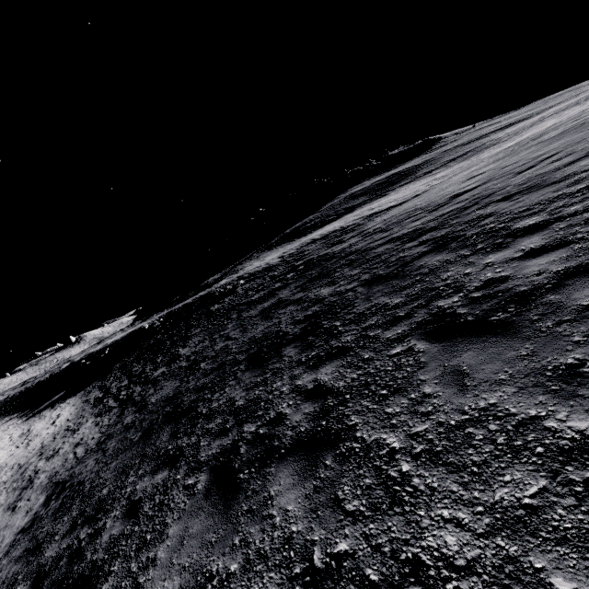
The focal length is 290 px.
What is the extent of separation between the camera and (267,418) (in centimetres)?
534

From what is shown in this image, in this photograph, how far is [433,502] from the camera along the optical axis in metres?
2.40

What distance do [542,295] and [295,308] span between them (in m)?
7.92

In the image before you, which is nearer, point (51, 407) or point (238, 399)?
point (238, 399)

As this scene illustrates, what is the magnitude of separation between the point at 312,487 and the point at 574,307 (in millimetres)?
3491

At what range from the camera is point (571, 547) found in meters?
1.70

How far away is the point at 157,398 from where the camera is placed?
12102 millimetres

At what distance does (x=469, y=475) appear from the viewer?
7.87 ft

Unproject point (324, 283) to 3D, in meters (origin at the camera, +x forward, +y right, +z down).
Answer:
(11.62, 1.18, -0.42)

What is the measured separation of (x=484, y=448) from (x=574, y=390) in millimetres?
885

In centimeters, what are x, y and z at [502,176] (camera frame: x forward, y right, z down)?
(1023, 724, -411)

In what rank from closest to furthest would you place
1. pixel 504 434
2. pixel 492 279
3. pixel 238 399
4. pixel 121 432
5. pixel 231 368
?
pixel 504 434 → pixel 492 279 → pixel 238 399 → pixel 231 368 → pixel 121 432

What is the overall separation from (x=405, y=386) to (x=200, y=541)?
323 cm

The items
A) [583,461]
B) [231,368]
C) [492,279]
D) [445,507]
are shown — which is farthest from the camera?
[231,368]

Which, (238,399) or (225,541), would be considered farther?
(238,399)

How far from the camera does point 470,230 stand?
23.7ft

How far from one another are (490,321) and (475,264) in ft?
6.76

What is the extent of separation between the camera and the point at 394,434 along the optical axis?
10.6 ft

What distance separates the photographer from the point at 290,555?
2.78 meters

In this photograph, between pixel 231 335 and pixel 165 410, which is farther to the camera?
pixel 231 335

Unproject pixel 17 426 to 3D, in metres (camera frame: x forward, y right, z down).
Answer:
(23.03, -21.70, 10.33)

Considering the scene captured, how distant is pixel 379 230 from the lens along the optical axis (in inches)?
583

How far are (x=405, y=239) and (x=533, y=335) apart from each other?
7.39m
